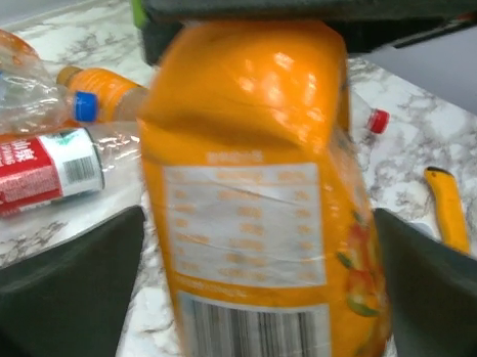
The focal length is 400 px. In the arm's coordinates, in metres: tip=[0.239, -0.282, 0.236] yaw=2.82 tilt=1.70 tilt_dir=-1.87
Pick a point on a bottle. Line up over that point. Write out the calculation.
Bottle: pixel (121, 95)
Going straight down, the gripper lands at: (257, 217)
Gap right in the picture ≈ -0.129 m
Gap up in the picture ≈ 0.264 m
Picture right, in the arm's axes = (cos(yaw), sin(yaw)) = (cos(2.82), sin(2.82)) = (-0.949, 0.316)
Picture up, in the arm's axes = (-sin(yaw), cos(yaw)) = (-0.316, -0.949)
Move = gap right * picture right + gap up * picture up = -0.129 * (-0.949, 0.316) + 0.264 * (-0.316, -0.949) = (0.039, -0.291) m
Goal = tip + move = (0.239, -0.282) + (0.039, -0.291) = (0.278, -0.573) m
Length of the move = sqrt(0.039^2 + (-0.291)^2) = 0.294 m
Already lined up (within 0.02 m)? 0.294 >= 0.02, so no
